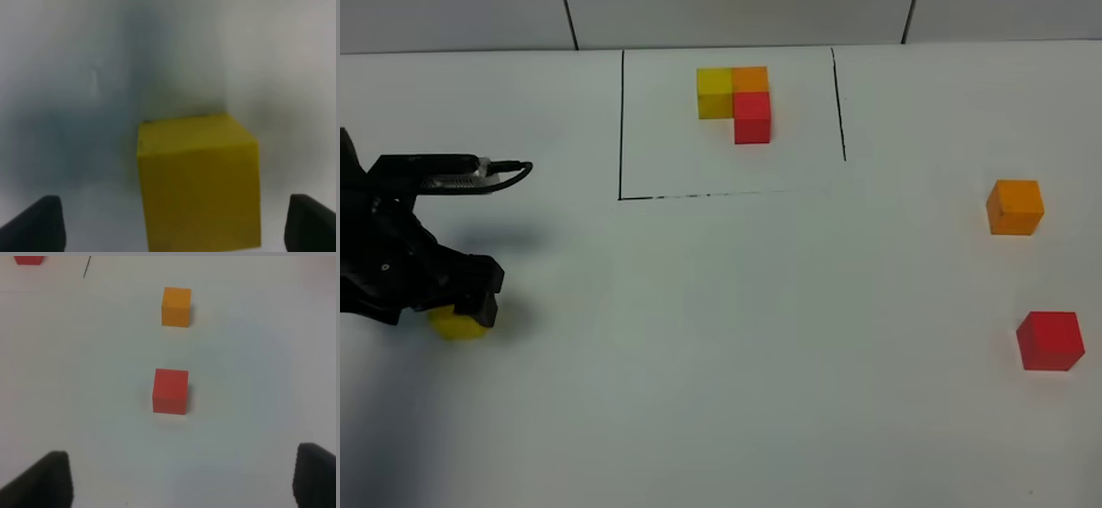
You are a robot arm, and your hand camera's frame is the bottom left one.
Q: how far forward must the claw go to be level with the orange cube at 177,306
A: 357 mm
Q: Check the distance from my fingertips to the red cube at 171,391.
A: 248 mm
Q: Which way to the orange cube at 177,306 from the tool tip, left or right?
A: right
